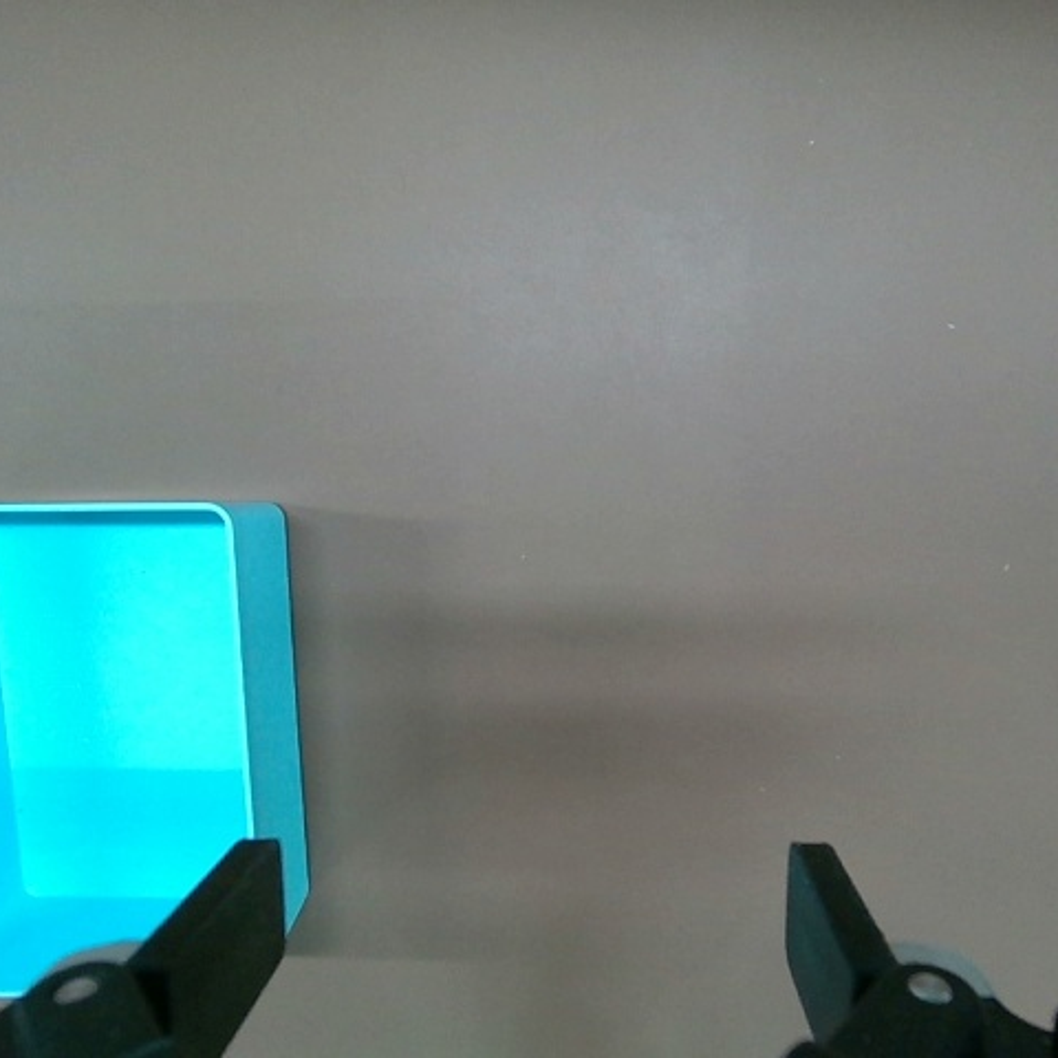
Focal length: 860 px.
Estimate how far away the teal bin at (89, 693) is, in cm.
61.4
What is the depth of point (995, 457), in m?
0.574
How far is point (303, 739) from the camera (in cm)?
62.5
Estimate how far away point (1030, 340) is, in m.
0.560
